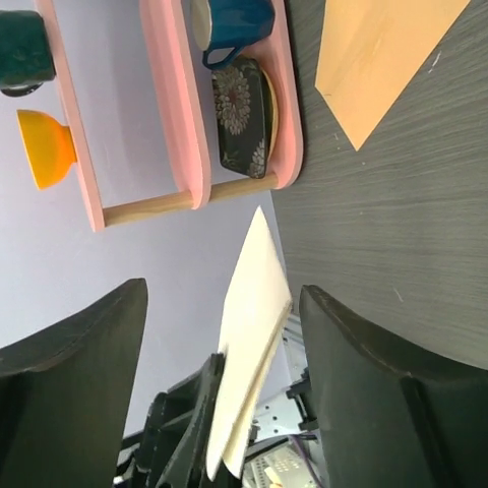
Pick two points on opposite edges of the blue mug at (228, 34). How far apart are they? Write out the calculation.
Actual size ~ 11.4 cm
Opposite edges: (194, 34), (268, 34)
Size in the image = 268 - 194 = 74 px
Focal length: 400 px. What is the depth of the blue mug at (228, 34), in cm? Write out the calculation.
Depth = focal length * actual size / size in the image = 400 * 11.4 / 74 = 61.6 cm
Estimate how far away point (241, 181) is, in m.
0.694
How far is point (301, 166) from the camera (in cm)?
68.8
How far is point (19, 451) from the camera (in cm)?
6.5
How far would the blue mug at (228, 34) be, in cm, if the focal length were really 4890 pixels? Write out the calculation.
Depth = focal length * actual size / size in the image = 4890 * 11.4 / 74 = 753.3 cm
